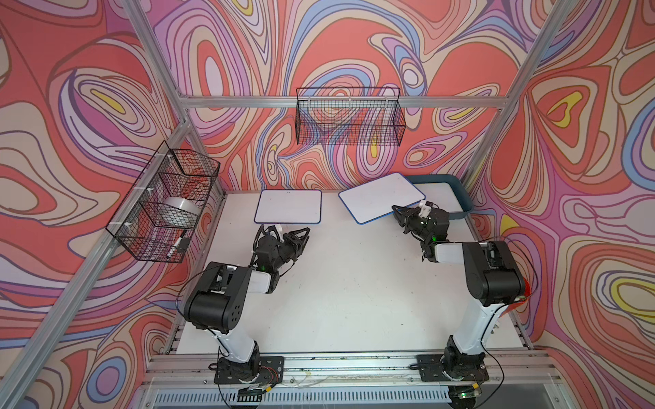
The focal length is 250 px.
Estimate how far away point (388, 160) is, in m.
1.146
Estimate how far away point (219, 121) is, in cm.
97.9
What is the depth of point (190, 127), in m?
0.958
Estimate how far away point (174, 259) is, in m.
0.700
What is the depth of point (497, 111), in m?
0.941
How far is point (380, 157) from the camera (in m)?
1.131
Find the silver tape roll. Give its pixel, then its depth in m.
(183, 212), 0.707 m
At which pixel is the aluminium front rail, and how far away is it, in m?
(163, 372), 0.759 m
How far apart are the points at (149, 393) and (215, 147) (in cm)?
87.5
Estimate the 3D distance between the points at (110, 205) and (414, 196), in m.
0.986
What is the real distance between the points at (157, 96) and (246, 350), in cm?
83.0
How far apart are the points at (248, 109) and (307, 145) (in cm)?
26.9
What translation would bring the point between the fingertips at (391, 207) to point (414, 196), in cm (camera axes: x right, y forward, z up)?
10.9, 6.7, 4.6
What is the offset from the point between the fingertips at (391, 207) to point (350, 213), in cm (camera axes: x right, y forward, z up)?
-15.7, 1.1, -2.6
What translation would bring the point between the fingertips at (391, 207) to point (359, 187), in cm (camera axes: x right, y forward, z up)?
-10.9, 11.2, 8.7
